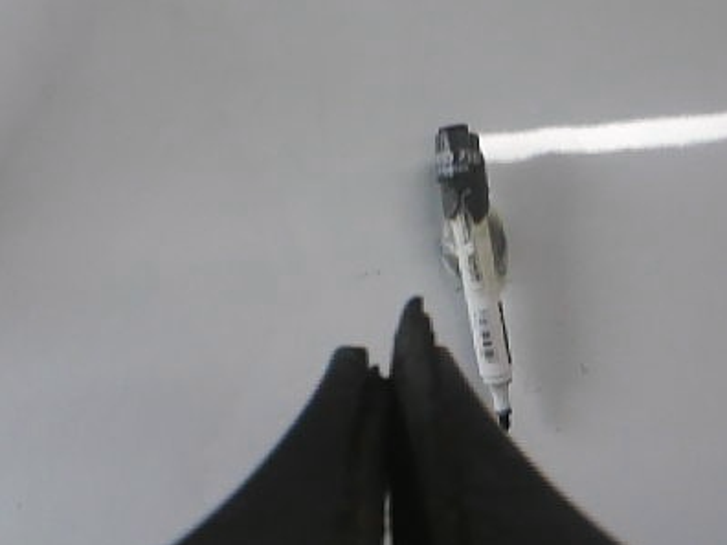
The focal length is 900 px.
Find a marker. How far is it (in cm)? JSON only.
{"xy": [470, 222], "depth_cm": 38.9}
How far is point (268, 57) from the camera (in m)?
0.42
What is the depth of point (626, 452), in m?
0.41
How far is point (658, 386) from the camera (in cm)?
40.9
